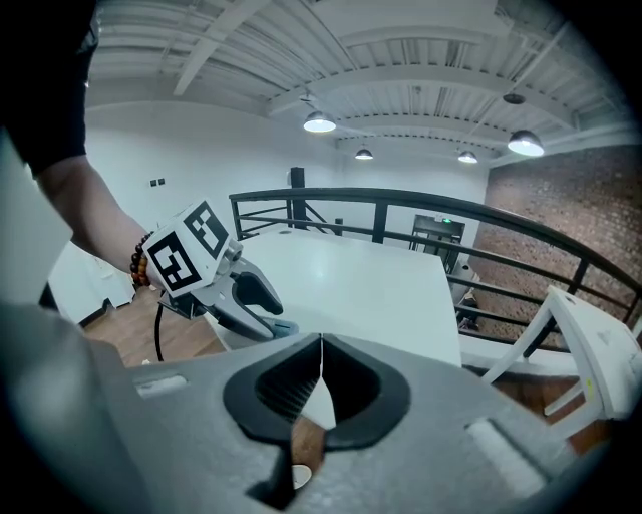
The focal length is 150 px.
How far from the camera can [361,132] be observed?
386.0cm

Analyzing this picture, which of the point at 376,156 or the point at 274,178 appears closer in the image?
the point at 274,178

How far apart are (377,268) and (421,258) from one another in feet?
0.67

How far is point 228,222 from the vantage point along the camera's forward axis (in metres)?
2.56

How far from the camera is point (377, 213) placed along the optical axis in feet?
2.49

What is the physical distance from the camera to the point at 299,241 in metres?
0.65

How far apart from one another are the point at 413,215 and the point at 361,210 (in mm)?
1816

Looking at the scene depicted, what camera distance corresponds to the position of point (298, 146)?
3.39 meters

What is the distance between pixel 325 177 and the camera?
14.974 feet

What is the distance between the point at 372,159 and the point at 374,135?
800mm

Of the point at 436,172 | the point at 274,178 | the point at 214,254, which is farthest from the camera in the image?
the point at 436,172

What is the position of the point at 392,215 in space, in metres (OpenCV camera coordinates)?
(2.394, -1.439, 4.827)

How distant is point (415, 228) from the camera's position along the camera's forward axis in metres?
4.66

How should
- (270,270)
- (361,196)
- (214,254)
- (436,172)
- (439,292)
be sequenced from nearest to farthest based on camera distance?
1. (214,254)
2. (439,292)
3. (270,270)
4. (361,196)
5. (436,172)

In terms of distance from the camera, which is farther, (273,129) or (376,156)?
(376,156)

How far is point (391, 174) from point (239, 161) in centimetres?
444.1

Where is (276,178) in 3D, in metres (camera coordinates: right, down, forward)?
(-1.059, -1.816, 3.173)

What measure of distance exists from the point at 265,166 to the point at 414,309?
3602 millimetres

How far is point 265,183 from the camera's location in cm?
298.7

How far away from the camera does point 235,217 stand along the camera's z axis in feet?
4.75

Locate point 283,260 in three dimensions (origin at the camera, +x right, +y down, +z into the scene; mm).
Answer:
(-126, 10, 478)

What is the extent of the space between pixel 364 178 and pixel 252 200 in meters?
4.71
